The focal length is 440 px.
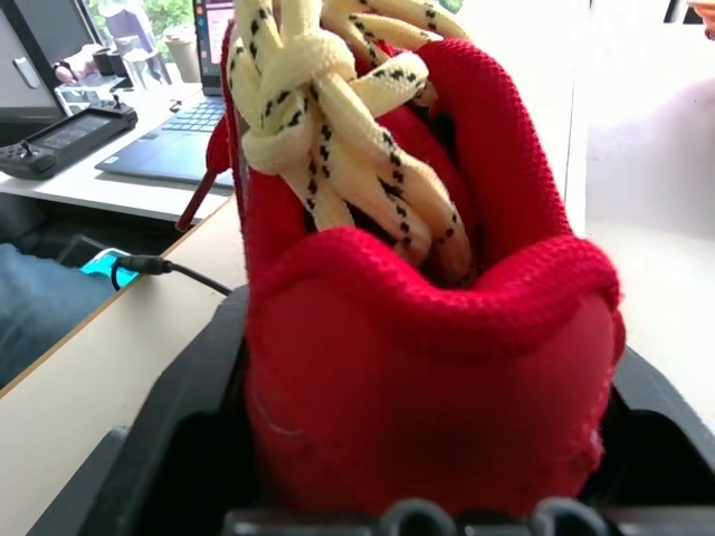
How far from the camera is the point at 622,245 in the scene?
0.804ft

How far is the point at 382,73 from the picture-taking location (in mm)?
61

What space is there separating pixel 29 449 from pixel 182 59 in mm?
886

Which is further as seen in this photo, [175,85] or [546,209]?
[175,85]

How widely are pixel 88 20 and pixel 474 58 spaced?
4.327 ft

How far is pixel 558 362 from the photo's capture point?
0.060m

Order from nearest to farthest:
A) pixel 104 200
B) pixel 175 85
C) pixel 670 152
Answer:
pixel 670 152, pixel 104 200, pixel 175 85

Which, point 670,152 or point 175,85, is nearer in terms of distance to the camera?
point 670,152

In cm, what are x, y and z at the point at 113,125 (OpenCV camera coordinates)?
(-37.8, -22.3, 67.5)

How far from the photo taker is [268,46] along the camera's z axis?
60mm

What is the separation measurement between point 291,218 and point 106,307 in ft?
0.734

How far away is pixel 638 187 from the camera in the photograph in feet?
0.940

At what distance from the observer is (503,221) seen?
0.205 feet

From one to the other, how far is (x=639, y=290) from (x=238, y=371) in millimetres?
220

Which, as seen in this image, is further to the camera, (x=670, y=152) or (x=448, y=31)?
(x=670, y=152)

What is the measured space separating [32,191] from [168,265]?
0.488 metres

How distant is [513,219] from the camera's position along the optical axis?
6.1cm

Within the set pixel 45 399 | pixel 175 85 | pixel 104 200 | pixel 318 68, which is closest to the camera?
pixel 318 68

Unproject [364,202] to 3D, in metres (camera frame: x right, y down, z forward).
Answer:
(0.001, -0.009, 0.060)

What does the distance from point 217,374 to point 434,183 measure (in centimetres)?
4.2

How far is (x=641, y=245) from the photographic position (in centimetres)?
24.4

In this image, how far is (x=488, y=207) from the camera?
6.4cm

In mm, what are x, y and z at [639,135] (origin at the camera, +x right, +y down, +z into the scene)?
(218, -104, 338)
